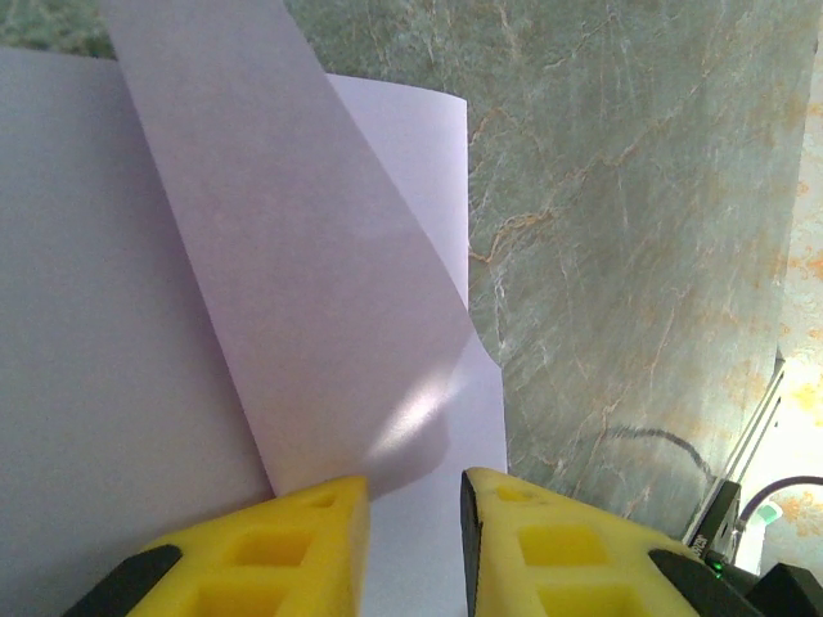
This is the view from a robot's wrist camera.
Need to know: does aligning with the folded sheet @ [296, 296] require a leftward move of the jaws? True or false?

true

